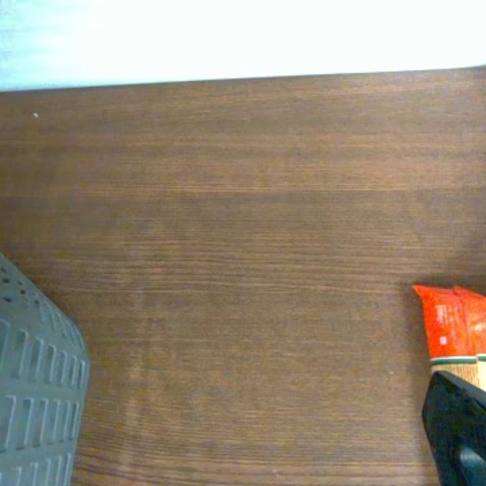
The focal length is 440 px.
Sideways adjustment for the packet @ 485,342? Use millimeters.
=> 217 mm to the right or so.
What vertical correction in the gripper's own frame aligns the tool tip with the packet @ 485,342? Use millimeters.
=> Shift 149 mm down.
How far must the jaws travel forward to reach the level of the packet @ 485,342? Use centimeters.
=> Estimated 20.5 cm.
